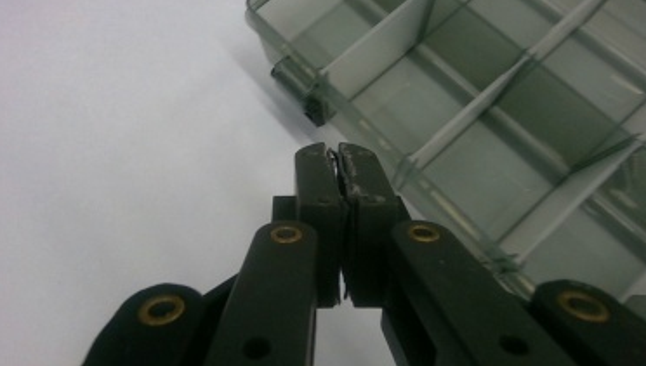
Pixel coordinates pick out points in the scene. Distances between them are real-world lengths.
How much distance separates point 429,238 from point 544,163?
129mm

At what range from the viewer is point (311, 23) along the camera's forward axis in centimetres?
19.9

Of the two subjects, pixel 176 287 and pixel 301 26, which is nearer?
pixel 176 287

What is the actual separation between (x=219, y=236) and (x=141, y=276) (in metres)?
0.041

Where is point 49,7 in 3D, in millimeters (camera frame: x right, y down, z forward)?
(-163, -104, 216)

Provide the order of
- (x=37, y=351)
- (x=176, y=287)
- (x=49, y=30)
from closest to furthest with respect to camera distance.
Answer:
(x=176, y=287)
(x=37, y=351)
(x=49, y=30)

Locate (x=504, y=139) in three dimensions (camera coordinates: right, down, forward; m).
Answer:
(0.084, -0.020, 0.179)

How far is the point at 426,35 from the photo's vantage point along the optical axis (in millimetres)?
185

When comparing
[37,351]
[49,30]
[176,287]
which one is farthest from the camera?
[49,30]

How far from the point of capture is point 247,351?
1.99 inches

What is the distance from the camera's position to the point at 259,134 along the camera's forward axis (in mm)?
187

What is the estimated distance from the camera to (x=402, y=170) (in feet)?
0.481

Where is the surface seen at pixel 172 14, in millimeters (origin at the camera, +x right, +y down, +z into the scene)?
(-85, -95, 209)

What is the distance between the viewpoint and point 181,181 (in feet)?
0.598

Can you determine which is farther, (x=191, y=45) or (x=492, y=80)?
(x=191, y=45)

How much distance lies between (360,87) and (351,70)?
0.83 inches

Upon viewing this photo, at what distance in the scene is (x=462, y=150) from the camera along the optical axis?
0.587 ft

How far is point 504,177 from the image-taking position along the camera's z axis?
0.174 m

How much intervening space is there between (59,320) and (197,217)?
0.079 m

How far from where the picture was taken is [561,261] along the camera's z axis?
6.47 inches

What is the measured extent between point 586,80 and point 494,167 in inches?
2.49

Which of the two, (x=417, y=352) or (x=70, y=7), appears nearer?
(x=417, y=352)
